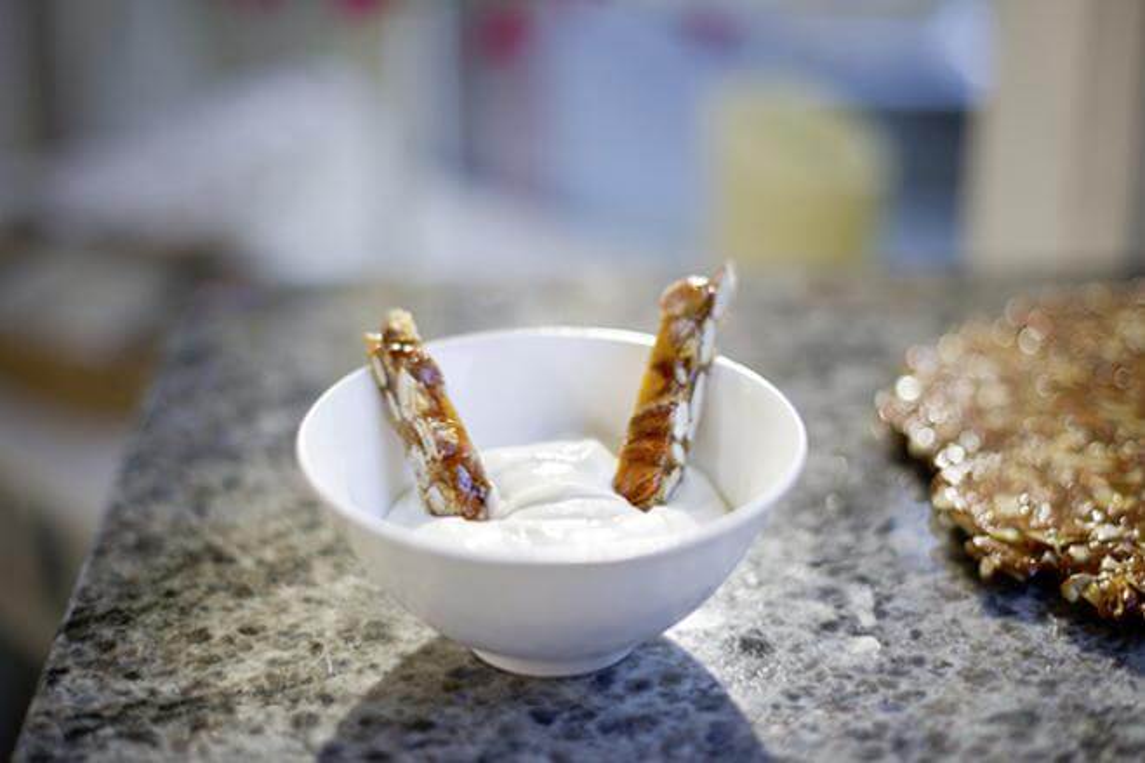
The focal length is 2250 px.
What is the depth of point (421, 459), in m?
0.536
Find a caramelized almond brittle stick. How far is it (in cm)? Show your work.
Pixel: (673, 390)
Edge pixels: (638, 508), (725, 265)
Size in the image = √((725 − 638)² + (508 − 265)²) = 258 px
True size ≈ 6.4 cm
Depth = focal length × true size / size in the image = 2250 × 6.4 / 258 = 55.8 cm
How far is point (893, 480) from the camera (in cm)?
62.7
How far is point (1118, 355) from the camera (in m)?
0.698
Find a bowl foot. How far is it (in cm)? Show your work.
Pixel: (551, 664)
Edge pixels: (482, 661), (631, 650)
Size in the image = √((631 − 482)² + (661 − 650)²) = 149 px
True size ≈ 3.5 cm
Depth = focal length × true size / size in the image = 2250 × 3.5 / 149 = 52.9 cm
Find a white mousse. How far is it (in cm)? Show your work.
Pixel: (565, 506)
Edge pixels: (391, 510), (725, 506)
Size in the image = √((725 − 391)² + (510 − 506)²) = 334 px
True size ≈ 7.8 cm
Depth = focal length × true size / size in the image = 2250 × 7.8 / 334 = 52.5 cm
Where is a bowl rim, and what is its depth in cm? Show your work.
Pixel: (497, 558)
Edge pixels: (303, 468), (807, 454)
Size in the image = √((807 − 303)² + (468 − 454)²) = 504 px
True size ≈ 10.8 cm
Depth = focal length × true size / size in the image = 2250 × 10.8 / 504 = 48.2 cm
